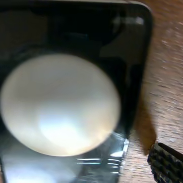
What distance is the phone near [61, 76] from the camera at in cm? Answer in a sentence. The camera is 7.4 cm from the phone near [61, 76].
in the cam frame, jaws up or down toward the phone near [61, 76]
Tell me briefly. Up, in the camera frame.
